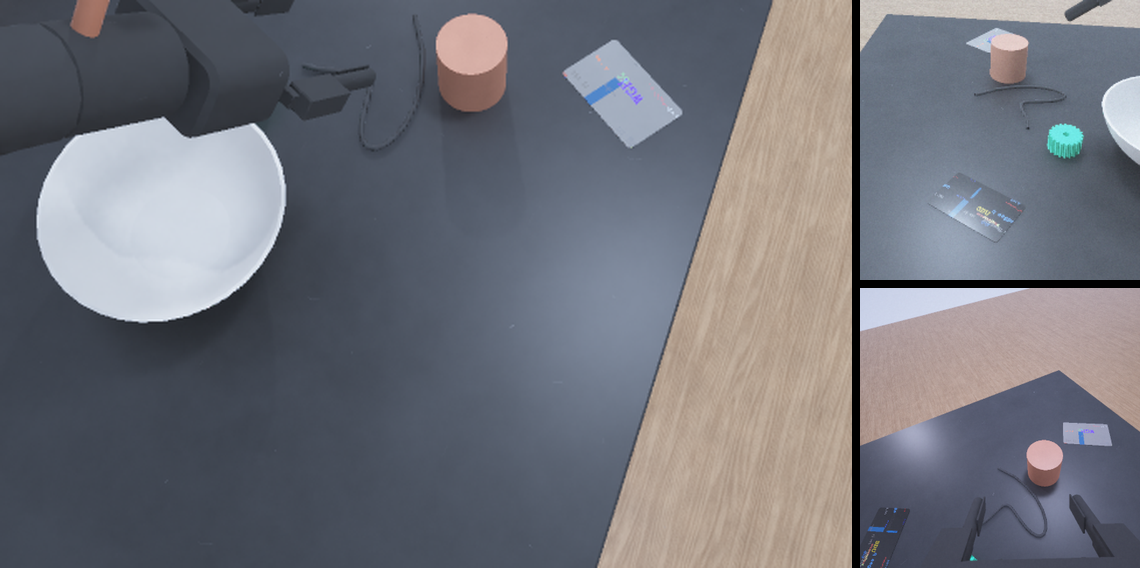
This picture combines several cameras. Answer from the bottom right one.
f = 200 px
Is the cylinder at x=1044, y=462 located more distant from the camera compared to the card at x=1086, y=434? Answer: no
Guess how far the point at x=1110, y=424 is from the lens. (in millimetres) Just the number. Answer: 377
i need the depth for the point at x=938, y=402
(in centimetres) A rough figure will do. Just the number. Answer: 200
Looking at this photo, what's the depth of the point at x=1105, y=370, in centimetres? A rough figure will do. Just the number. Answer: 199
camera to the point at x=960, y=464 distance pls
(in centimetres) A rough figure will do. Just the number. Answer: 36
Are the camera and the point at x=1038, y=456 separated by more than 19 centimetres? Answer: yes
